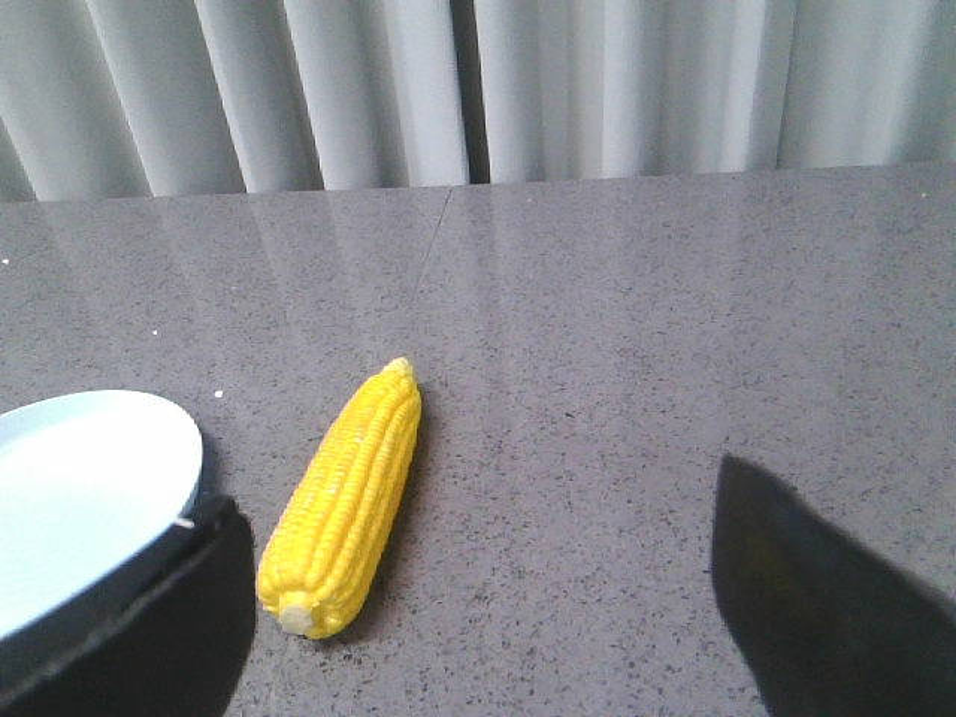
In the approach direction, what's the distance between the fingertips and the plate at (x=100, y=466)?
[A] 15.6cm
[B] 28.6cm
B
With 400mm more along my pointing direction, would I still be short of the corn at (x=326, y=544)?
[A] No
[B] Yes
A
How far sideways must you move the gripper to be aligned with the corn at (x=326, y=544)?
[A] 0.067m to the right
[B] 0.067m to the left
B
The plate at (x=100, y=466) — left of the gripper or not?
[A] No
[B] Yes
B
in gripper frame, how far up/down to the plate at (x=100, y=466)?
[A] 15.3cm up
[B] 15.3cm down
B
